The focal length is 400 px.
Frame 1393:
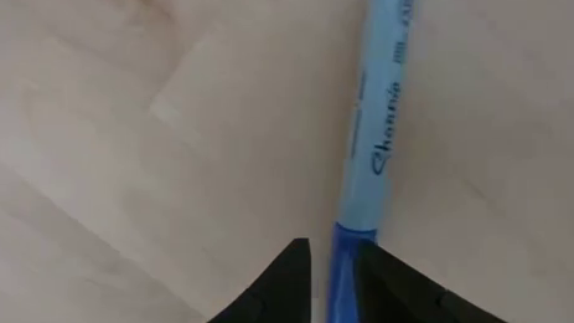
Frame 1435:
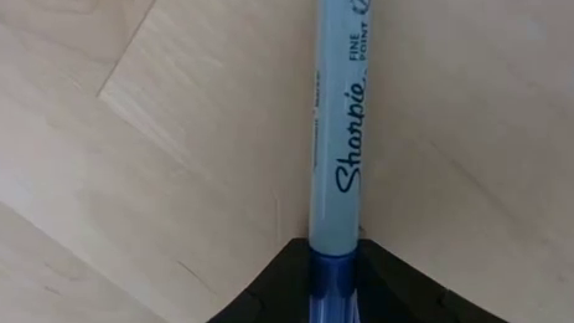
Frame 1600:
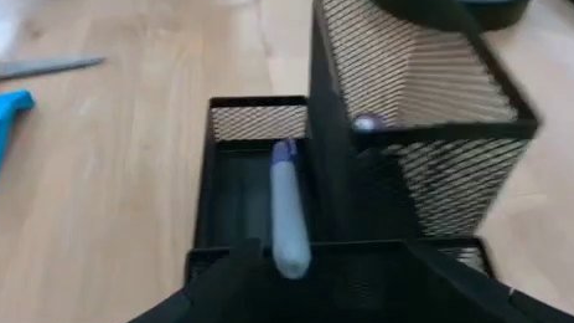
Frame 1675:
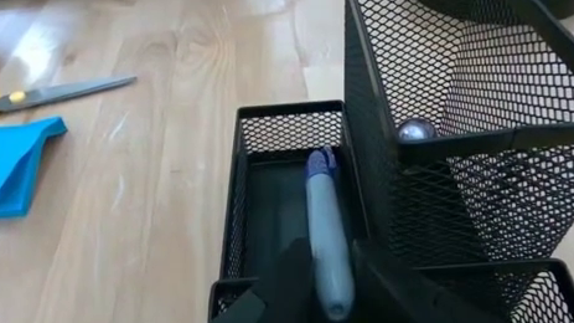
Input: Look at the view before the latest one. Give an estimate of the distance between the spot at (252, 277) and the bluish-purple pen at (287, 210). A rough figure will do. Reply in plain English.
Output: From the spot at (252, 277) to the bluish-purple pen at (287, 210) it is 51 mm.
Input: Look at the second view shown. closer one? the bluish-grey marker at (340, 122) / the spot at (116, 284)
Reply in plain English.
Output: Comparing the bluish-grey marker at (340, 122) and the spot at (116, 284), the smaller distance from the camera belongs to the bluish-grey marker at (340, 122).
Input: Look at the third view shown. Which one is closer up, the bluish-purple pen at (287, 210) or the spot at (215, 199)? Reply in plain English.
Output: Checking the bluish-purple pen at (287, 210) against the spot at (215, 199), the one with less depth is the bluish-purple pen at (287, 210).
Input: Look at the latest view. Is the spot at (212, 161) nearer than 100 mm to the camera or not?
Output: no
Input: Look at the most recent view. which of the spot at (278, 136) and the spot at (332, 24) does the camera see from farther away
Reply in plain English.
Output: Comparing how far the spot at (278, 136) and the spot at (332, 24) are from the camera, the farther is the spot at (332, 24).
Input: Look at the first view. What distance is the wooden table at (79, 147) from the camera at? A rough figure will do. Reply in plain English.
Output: The wooden table at (79, 147) is at a depth of 126 mm.
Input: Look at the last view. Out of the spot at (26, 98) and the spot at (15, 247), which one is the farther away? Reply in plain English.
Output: Of the spot at (26, 98) and the spot at (15, 247), the camera is farther from the spot at (26, 98).
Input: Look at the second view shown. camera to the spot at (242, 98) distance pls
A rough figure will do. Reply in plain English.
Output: The camera is separated from the spot at (242, 98) by 89 mm.
